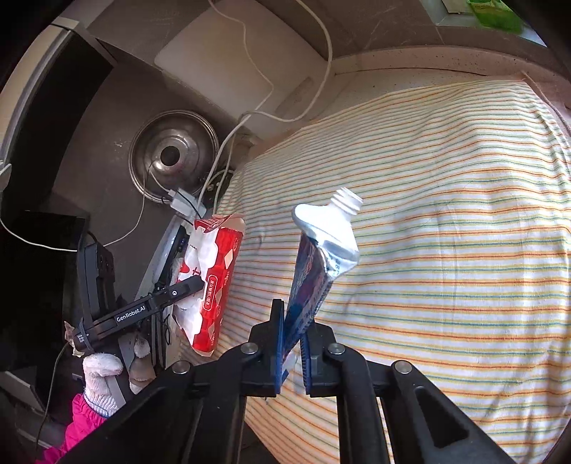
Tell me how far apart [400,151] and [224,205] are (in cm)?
35.9

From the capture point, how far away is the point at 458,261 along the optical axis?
12.1 cm

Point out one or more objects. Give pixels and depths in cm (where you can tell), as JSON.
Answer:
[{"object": "squeezed blue toothpaste tube", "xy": [317, 264]}, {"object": "cloth", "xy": [446, 250], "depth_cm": 13.1}]

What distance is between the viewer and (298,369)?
178 mm

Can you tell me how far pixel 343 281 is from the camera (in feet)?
0.626

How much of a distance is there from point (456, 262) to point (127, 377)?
0.331 m

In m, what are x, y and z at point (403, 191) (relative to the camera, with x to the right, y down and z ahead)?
(0.106, -0.052, 0.178)

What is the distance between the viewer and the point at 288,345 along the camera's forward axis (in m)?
0.096

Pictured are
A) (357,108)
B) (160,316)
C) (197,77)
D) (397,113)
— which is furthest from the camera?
(160,316)

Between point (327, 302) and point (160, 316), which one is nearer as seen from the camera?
point (327, 302)

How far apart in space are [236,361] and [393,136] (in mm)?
265

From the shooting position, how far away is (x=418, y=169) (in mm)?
174

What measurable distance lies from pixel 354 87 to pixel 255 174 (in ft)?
0.910

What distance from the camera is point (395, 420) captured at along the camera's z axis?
0.155ft

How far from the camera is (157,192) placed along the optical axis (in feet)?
1.917

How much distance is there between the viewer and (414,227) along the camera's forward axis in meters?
0.157

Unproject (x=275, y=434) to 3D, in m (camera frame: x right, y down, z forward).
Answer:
(-0.012, 0.182, 0.158)

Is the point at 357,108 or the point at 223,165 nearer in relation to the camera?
the point at 357,108
